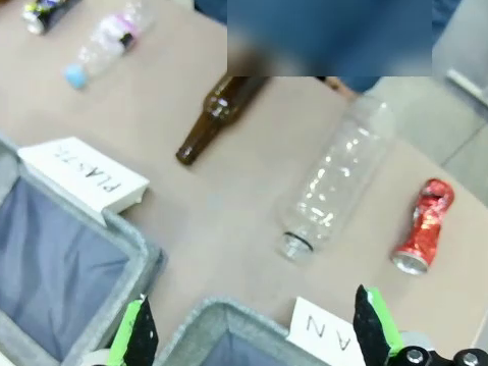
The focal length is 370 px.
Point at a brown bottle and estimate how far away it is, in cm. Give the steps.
Location: (224, 103)
Edges: (204, 103), (229, 124)
Size in the image = √((229 − 204)² + (124 − 103)²) = 33 px
Actual size ≈ 4.2 cm
Distance = focal length × actual size ÷ size in the image = 370 × 4.2 ÷ 33 = 47.1 cm
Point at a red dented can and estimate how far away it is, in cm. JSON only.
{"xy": [413, 256], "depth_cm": 43.4}
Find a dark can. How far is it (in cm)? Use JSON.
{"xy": [43, 13], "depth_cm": 48.5}
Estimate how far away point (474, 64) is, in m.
1.61
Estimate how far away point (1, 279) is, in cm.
41.3
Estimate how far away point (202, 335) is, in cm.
40.6
